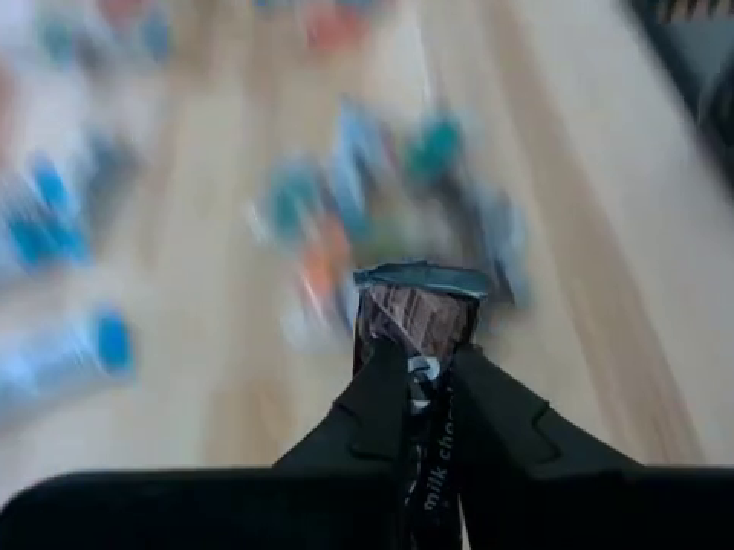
how much farther is point (454,211) compared to the dark brown candy bar located at (418,312)

6.2 inches

Out of point (276,310) and point (659,356), which one is the farther away?

point (276,310)

How far is point (204,414) from me, looking through this camera?

9.3 inches

